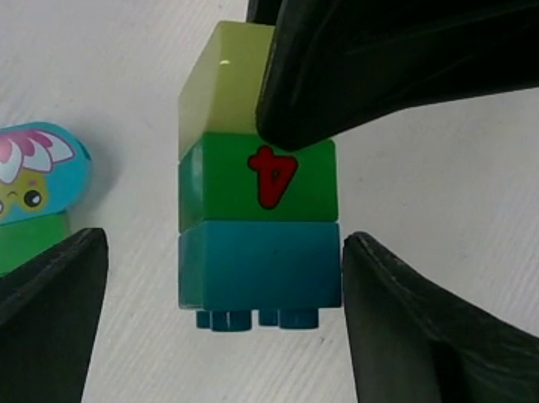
If a detector's box slid from the green lego @ <11, 243> onto the glossy green brick @ <219, 183> by mistake, did it slide left or right?
right

In Hebrew reading order, which of the green lego @ <11, 243> or the glossy green brick @ <219, 183> would be read last?
the green lego

Moving straight at a fixed speed, which of the glossy green brick @ <219, 183> or the green lego @ <11, 243> would take the camera fewer seconds to touch?
the glossy green brick

